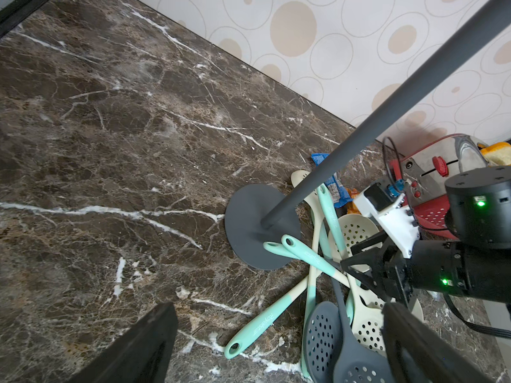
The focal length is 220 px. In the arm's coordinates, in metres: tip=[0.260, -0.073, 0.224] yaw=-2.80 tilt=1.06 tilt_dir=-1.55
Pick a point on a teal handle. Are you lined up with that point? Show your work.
Teal handle: pixel (294, 245)
Where the gripper would land, going straight down: (191, 317)
Error right in the picture ≈ 0.114 m
Error up in the picture ≈ 0.084 m
Picture right, in the arm's axes = (cos(yaw), sin(yaw)) = (cos(-2.80), sin(-2.80)) = (-0.942, -0.335)
Picture up, in the arm's axes = (-sin(yaw), cos(yaw)) = (0.335, -0.942)
Move = error right × picture right + error up × picture up = 0.114 × (-0.942, -0.335) + 0.084 × (0.335, -0.942) = (-0.079, -0.117) m
Goal = tip + move = (0.260, -0.073) + (-0.079, -0.117) = (0.181, -0.190) m
Length of the move = √((-0.079)² + (-0.117)²) = 0.141 m
Lined up (within 0.02 m)? 0.141 ≥ 0.02, so no
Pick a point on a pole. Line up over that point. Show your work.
Pole: pixel (387, 112)
Where the gripper would land, going straight down: (191, 317)
Error right in the picture ≈ 0.091 m
Error up in the picture ≈ 0.141 m
Picture right, in the arm's axes = (cos(yaw), sin(yaw)) = (cos(-2.80), sin(-2.80)) = (-0.942, -0.335)
Picture up, in the arm's axes = (-sin(yaw), cos(yaw)) = (0.335, -0.942)
Move = error right × picture right + error up × picture up = 0.091 × (-0.942, -0.335) + 0.141 × (0.335, -0.942) = (-0.038, -0.163) m
Goal = tip + move = (0.260, -0.073) + (-0.038, -0.163) = (0.222, -0.236) m
Length of the move = √((-0.038)² + (-0.163)²) = 0.167 m
Already lined up (within 0.02 m)? 0.167 ≥ 0.02, so no
